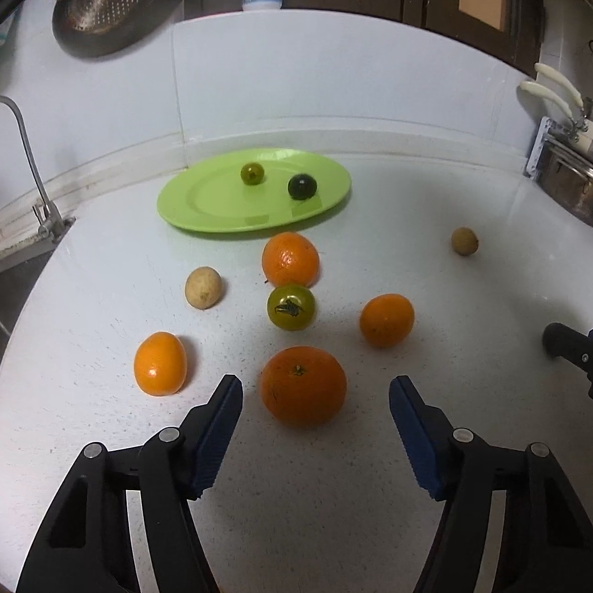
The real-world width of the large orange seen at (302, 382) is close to 0.040 meters.
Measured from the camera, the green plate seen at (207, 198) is 0.283 meters away.
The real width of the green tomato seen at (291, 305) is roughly 0.028 meters.
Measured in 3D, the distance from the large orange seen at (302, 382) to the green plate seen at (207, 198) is 0.253 meters.
